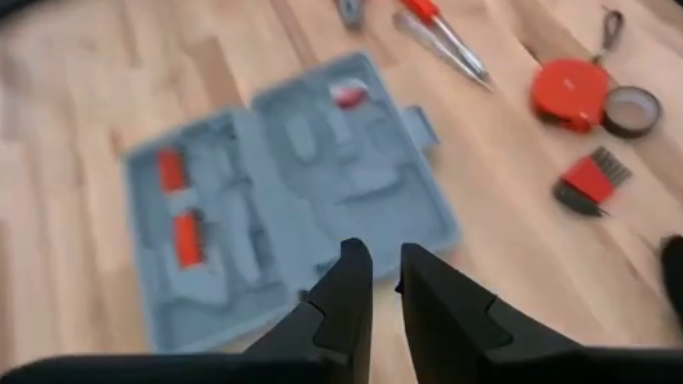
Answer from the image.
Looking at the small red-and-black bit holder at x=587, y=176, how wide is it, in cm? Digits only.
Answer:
3.5
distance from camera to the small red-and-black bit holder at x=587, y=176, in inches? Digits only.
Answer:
13.3
